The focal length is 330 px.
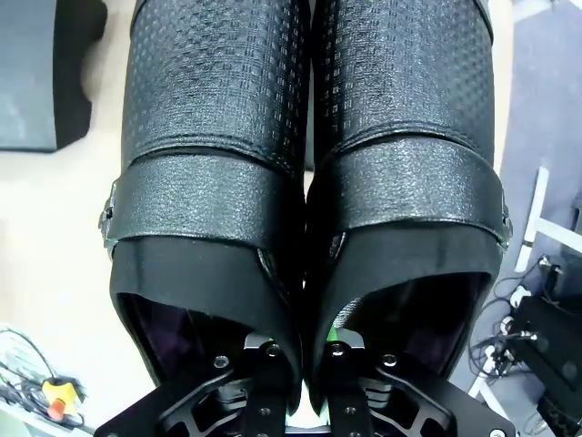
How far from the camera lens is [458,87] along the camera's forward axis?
93 mm

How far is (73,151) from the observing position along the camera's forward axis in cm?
33.9

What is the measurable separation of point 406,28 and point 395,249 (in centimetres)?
7.3

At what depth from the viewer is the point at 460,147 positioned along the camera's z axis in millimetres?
90

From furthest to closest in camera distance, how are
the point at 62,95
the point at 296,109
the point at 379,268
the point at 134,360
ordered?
the point at 134,360
the point at 62,95
the point at 296,109
the point at 379,268

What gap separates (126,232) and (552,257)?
5.456 feet

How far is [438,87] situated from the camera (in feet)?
0.302

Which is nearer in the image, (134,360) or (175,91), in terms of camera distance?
(175,91)

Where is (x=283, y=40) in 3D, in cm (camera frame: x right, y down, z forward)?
(-0.3, -6.2, 10.0)

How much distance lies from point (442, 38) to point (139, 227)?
0.377ft

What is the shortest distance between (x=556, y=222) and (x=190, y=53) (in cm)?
160.9

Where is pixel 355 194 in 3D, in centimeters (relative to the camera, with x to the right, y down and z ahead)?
(1.8, -0.9, 9.4)

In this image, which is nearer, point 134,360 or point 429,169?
point 429,169

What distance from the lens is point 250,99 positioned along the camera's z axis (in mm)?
95

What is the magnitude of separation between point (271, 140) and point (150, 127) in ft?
0.128

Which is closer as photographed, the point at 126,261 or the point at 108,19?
the point at 126,261

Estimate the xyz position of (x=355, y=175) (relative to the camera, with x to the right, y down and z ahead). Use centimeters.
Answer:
(1.9, -1.5, 9.5)

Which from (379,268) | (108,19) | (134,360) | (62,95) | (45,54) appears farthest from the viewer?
(134,360)

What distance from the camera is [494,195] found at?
0.297 ft

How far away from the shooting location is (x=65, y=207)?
355 millimetres

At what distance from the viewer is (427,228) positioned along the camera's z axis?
84mm

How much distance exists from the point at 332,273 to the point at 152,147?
67mm

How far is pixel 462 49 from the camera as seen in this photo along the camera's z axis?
9.4 cm
